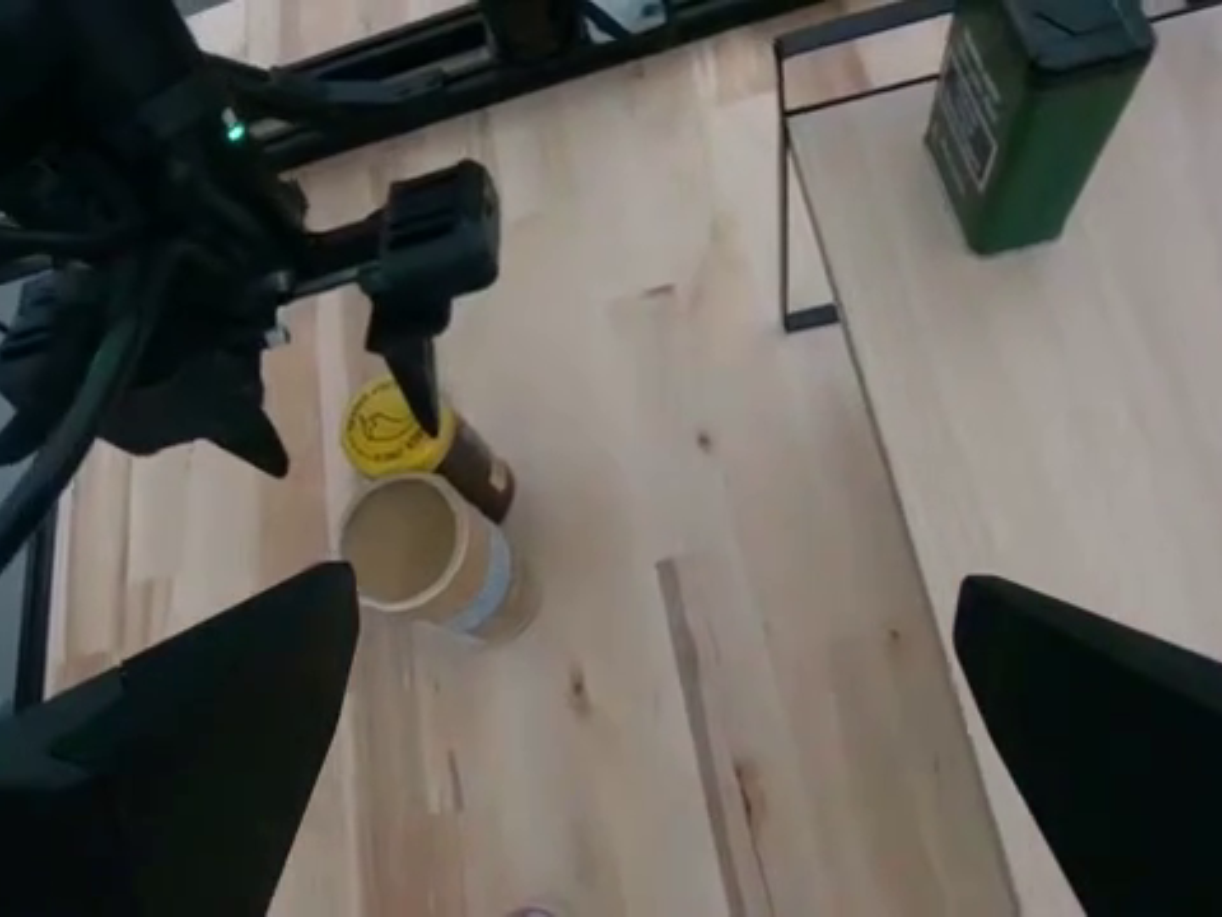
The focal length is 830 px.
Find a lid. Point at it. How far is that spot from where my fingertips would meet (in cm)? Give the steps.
Where the fingertips would meet: at (663, 608), depth: about 10.9 cm
Lid: at (390, 447), depth: about 35.1 cm
Ahead = object depth - fingertip depth = 35.1 - 10.9 = 24.2 cm
Right of the fingertips: about -9.2 cm
Down from the fingertips: about -2.7 cm
Total distance = sqrt(ahead^2 + right^2 + down^2) = sqrt(24.2^2 + (-9.2)^2 + (-2.7)^2) = 26.0 cm
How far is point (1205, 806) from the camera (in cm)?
7.0
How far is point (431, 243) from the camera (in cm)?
25.3
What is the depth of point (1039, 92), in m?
0.215
